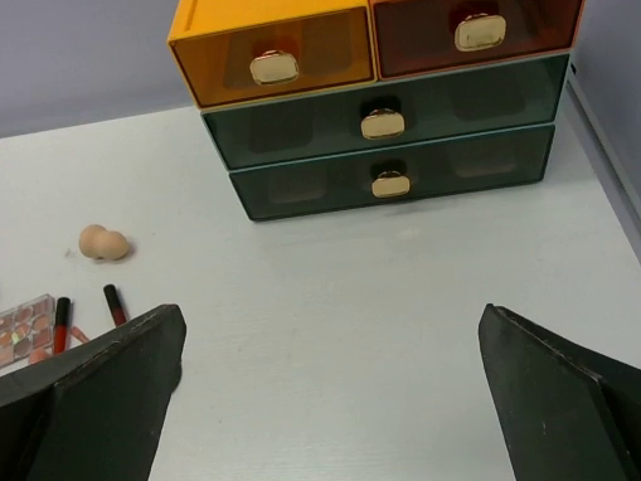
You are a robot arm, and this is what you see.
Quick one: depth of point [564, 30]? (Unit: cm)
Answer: 38.6 centimetres
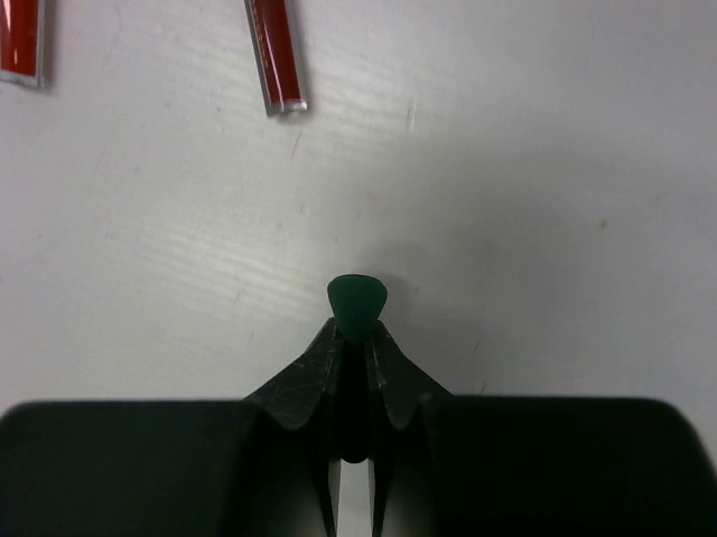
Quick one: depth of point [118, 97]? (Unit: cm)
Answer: 14.6 centimetres
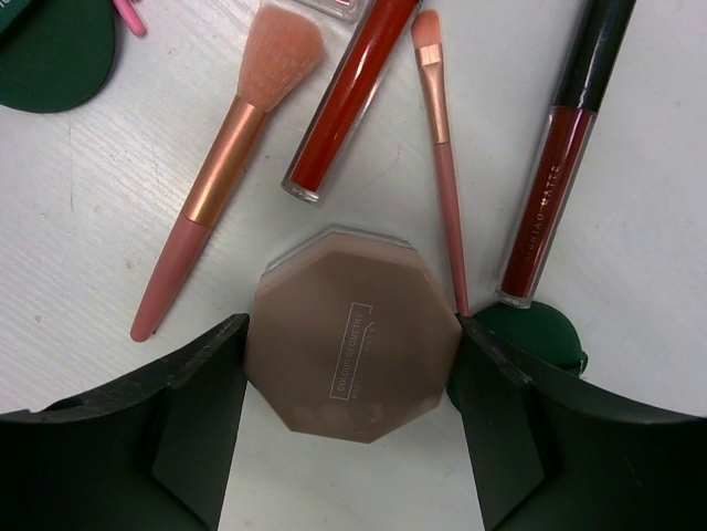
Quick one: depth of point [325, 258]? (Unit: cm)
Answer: 12.3 centimetres
